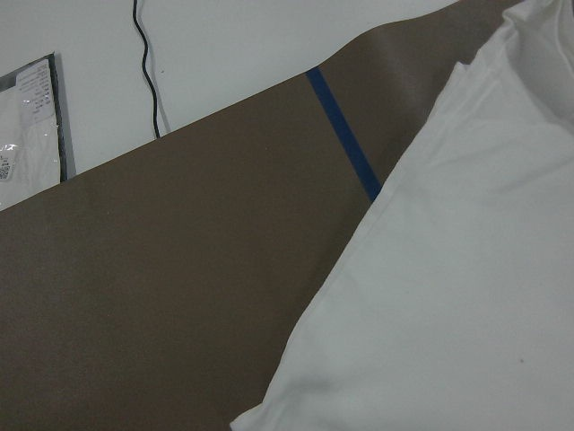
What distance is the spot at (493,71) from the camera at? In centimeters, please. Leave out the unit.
28.6
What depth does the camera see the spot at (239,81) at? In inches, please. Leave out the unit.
17.1
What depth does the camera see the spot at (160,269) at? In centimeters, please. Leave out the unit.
29.2
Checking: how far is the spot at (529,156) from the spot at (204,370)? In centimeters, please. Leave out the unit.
24.4
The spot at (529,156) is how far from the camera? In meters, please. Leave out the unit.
0.261
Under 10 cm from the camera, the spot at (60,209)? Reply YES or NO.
NO
